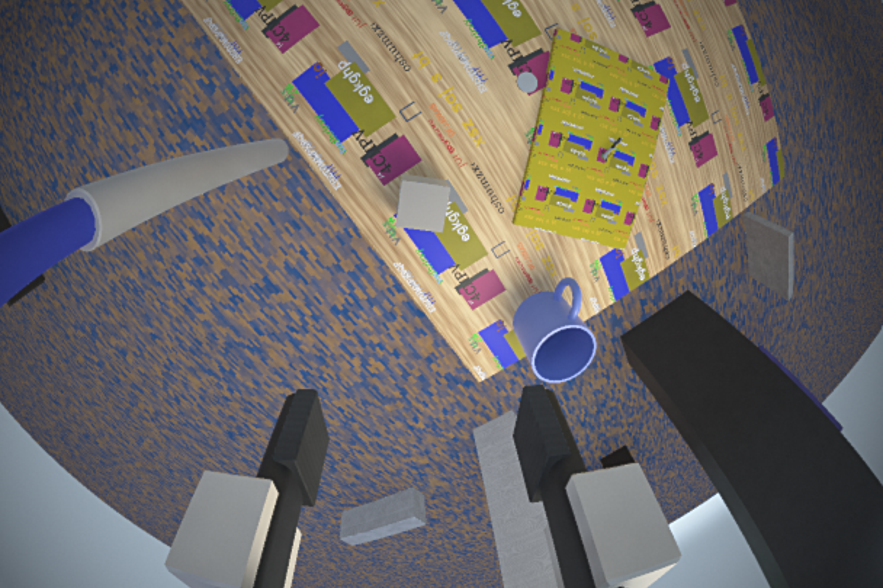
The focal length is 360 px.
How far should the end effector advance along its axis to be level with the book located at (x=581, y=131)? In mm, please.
~290 millimeters
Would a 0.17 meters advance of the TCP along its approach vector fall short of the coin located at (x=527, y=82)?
yes
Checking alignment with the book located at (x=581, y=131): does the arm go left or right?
right
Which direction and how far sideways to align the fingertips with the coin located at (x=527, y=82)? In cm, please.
11.3 centimeters right
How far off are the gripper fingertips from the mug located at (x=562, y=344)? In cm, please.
~37.1 centimeters
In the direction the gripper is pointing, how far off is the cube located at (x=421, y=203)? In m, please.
~0.248 meters
